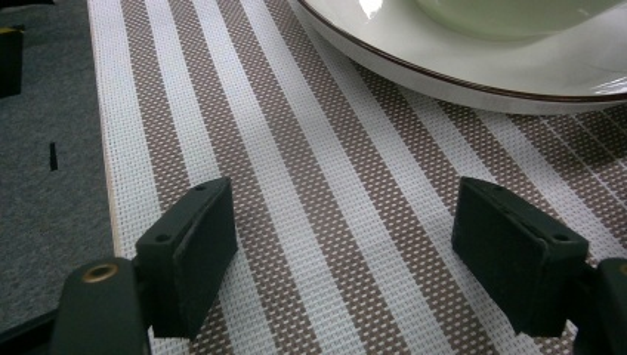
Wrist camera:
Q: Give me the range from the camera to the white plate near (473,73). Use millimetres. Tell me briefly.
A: Maybe 139 mm.
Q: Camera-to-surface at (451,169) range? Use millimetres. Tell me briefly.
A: Around 117 mm.
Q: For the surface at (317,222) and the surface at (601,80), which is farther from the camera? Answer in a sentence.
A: The surface at (601,80) is farther.
